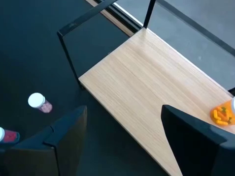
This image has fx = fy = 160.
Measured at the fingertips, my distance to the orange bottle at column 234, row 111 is 21.9 cm.
